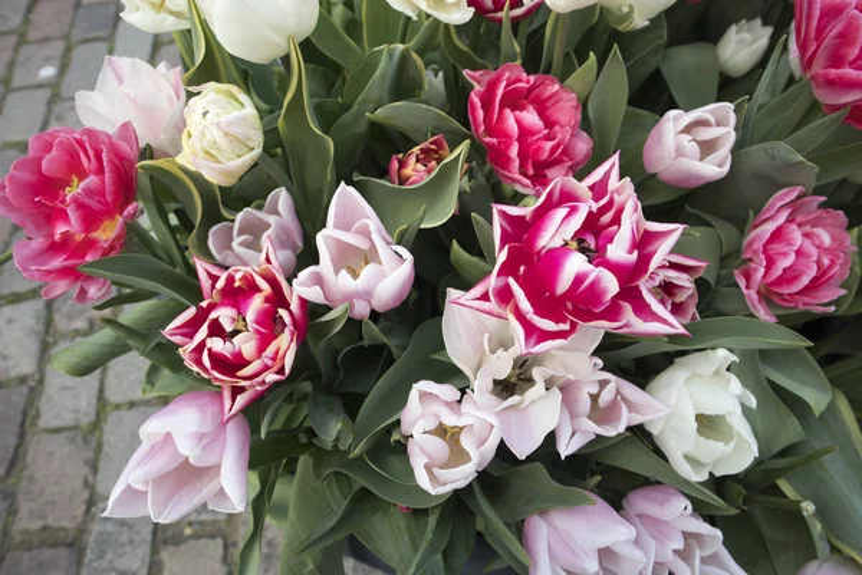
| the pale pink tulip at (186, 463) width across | 6 cm. |
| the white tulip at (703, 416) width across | 6 cm. |
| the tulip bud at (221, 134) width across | 4 cm. |
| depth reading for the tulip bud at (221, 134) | 59 cm. |
